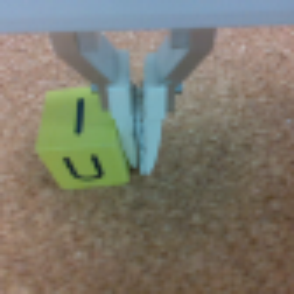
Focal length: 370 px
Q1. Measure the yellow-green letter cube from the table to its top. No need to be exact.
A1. 0.03 m

